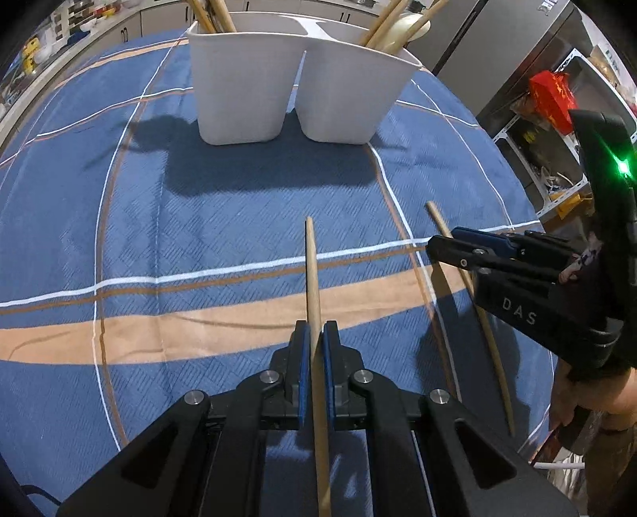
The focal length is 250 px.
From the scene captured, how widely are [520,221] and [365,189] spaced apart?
0.803ft

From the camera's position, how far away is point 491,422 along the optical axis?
0.132 meters

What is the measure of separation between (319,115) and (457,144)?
217 mm

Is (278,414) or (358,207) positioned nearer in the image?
(278,414)

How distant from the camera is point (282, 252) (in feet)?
0.466

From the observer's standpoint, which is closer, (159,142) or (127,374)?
(127,374)

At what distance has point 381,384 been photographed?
0.071 metres

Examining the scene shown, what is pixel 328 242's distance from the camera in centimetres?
15.2

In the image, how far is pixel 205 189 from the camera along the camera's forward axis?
0.468ft

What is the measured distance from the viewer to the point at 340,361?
0.086 meters

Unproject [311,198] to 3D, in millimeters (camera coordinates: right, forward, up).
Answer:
(-4, 161, 45)

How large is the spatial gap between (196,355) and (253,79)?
157 millimetres

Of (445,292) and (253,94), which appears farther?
(445,292)

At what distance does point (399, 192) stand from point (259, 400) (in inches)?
7.03

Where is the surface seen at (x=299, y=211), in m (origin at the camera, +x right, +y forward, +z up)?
(-0.012, 0.155, 0.035)

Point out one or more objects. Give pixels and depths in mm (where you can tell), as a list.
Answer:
- white two-compartment holder [255, 83]: 113 mm
- wooden chopstick [313, 271]: 142 mm
- metal shelf [537, 158]
- blue plaid tablecloth [198, 219]: 135 mm

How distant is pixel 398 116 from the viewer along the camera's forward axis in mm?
238

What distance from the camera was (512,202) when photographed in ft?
0.824
